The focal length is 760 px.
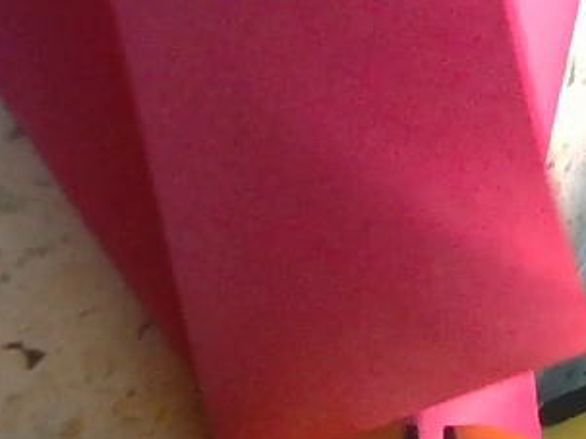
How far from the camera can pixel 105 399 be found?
0.212 ft

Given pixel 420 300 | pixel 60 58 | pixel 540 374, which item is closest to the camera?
pixel 60 58

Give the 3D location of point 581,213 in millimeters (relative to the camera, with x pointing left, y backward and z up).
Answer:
(-51, -128, 1)

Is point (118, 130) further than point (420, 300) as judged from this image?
No

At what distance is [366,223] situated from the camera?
6.9 cm

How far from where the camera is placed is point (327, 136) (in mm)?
64

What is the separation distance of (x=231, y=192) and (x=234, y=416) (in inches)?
0.90

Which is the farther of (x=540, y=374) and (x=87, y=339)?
(x=540, y=374)

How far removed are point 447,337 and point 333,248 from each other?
0.063ft

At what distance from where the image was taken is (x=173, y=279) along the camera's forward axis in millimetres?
63

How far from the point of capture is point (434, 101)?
67 millimetres

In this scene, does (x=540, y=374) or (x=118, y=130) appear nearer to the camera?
(x=118, y=130)

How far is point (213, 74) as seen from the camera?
5.7cm

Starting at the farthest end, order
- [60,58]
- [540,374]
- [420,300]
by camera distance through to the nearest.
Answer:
[540,374] → [420,300] → [60,58]

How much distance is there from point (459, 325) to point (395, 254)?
13mm

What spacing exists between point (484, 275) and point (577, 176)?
0.171ft

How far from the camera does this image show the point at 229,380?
7.0 centimetres

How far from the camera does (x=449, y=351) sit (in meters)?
0.080

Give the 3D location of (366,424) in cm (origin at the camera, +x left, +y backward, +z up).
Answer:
(-0.8, -7.9, -2.1)

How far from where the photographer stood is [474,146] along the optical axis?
71 mm

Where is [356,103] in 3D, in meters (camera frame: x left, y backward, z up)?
(-0.005, -0.064, 0.010)

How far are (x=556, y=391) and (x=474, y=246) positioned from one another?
3.78 inches

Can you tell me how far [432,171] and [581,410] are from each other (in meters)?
0.084
